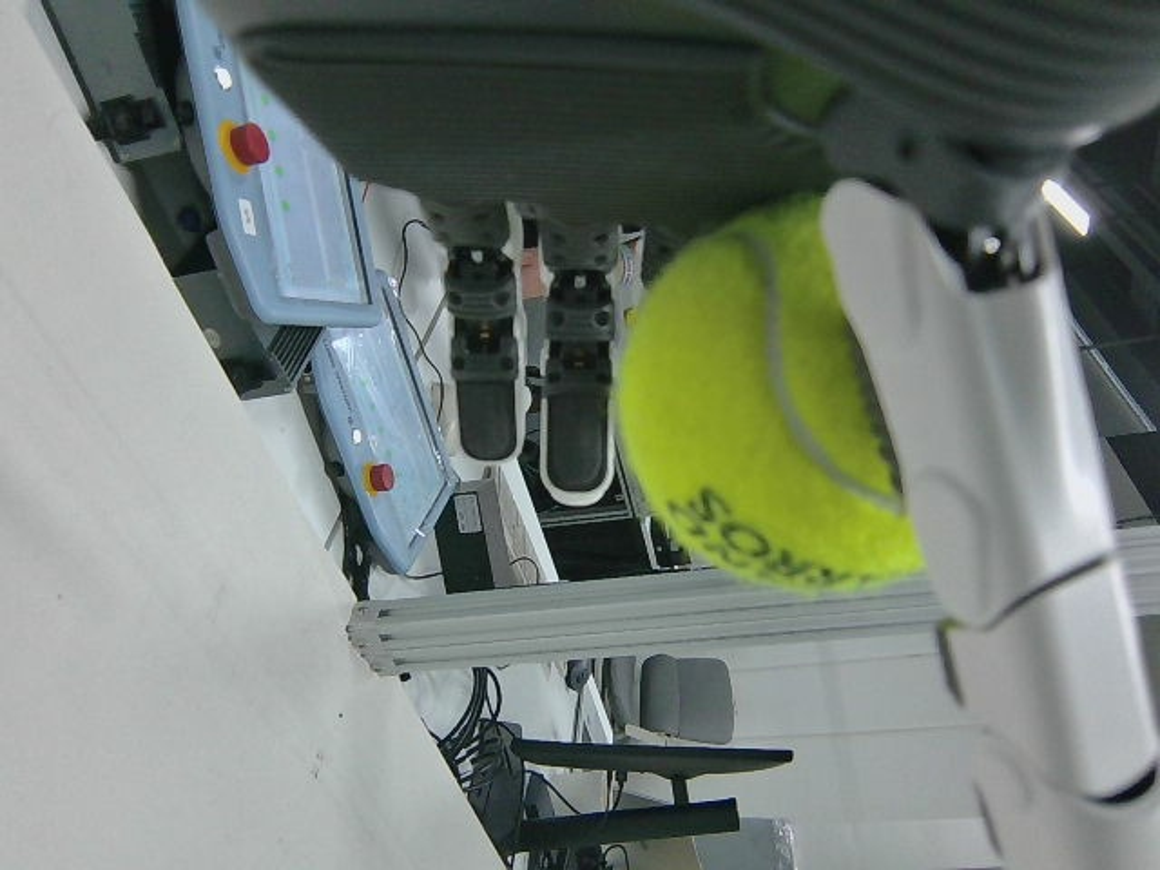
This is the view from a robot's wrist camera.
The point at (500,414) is 11.5 inches above the tabletop.
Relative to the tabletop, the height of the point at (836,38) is 14.6 inches.
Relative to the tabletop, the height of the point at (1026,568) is 15.3 inches.
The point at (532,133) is 13.3 inches above the tabletop.
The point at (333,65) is 12.6 inches above the tabletop.
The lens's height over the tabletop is 14.3 inches.
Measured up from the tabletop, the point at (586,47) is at 13.7 inches.
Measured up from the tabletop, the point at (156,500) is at 0.0 inches.
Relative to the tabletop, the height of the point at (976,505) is 15.1 inches.
